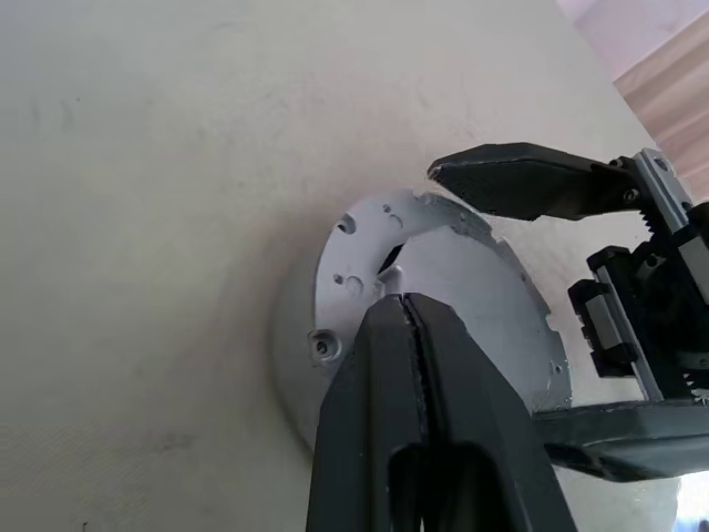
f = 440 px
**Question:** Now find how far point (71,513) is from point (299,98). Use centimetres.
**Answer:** 15.2 cm.

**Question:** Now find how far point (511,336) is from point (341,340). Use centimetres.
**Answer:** 6.4 cm.

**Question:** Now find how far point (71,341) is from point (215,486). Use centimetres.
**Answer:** 4.5 cm.

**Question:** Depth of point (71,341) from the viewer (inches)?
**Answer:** 3.7 in.

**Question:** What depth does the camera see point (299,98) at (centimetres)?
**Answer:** 17.5 cm.

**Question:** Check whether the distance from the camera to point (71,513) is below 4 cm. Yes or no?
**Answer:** No.

